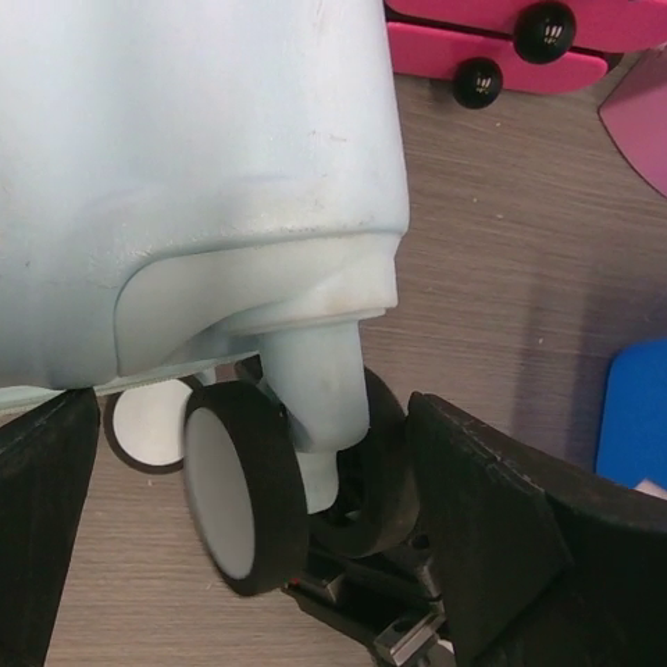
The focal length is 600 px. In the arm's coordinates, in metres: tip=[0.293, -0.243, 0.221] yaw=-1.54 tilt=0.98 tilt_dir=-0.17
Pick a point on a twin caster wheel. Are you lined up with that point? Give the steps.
Twin caster wheel: pixel (193, 427)
Where the gripper would land if lowered straight down: (248, 408)
Offset right in the picture ≈ -0.011 m
Offset up in the picture ≈ -0.006 m
Picture right, in the arm's axes = (cos(yaw), sin(yaw)) = (cos(-1.54), sin(-1.54)) = (0.031, -1.000)
Picture up, in the arm's axes = (-sin(yaw), cos(yaw)) = (1.000, 0.031)
Move = offset right × picture right + offset up × picture up = -0.011 × (0.031, -1.000) + (-0.006) × (1.000, 0.031) = (-0.006, 0.011) m
Goal = tip + move = (0.293, -0.243) + (-0.006, 0.011) = (0.287, -0.232) m
Length of the move = √((-0.006)² + 0.011²) = 0.013 m
Lined up (within 0.02 m)? 0.013 < 0.02, so yes
